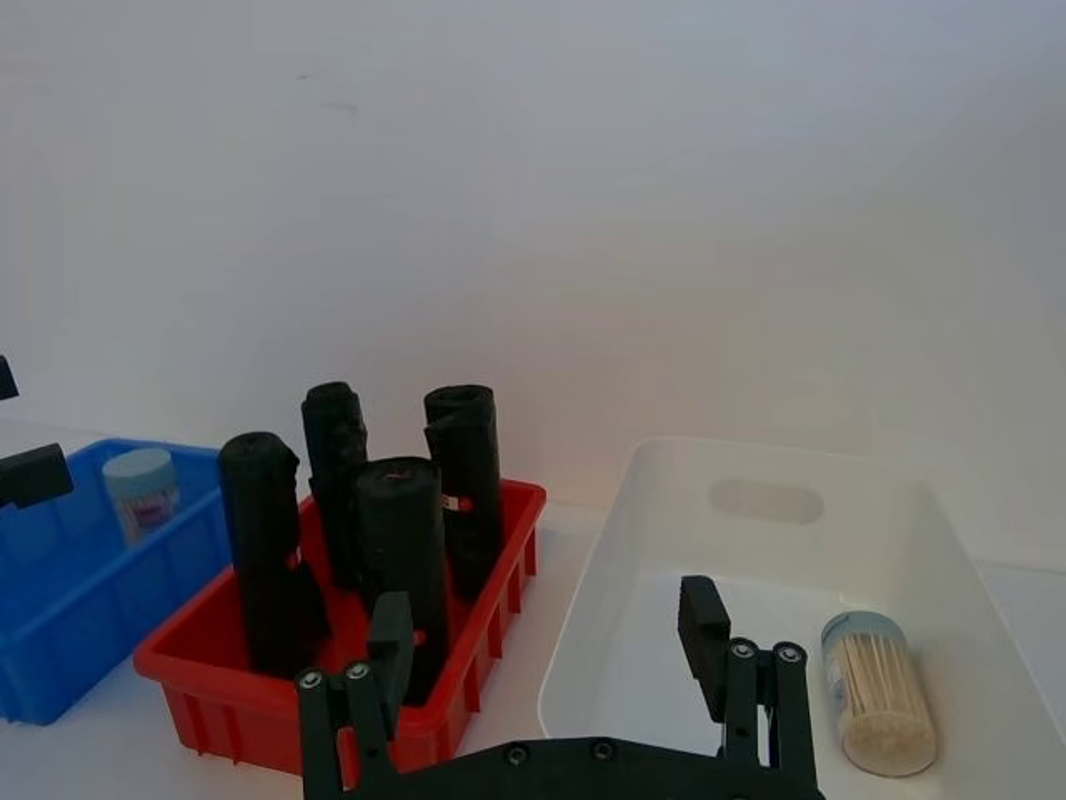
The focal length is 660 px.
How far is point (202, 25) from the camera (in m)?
0.55
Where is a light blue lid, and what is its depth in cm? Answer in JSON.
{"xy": [135, 474], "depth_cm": 51.0}
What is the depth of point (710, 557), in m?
0.51
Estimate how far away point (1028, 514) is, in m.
0.51
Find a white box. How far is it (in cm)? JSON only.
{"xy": [805, 537], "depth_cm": 48.2}
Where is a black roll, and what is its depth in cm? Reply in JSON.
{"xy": [460, 412], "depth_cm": 42.7}
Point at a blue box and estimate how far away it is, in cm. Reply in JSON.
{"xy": [84, 595], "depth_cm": 39.8}
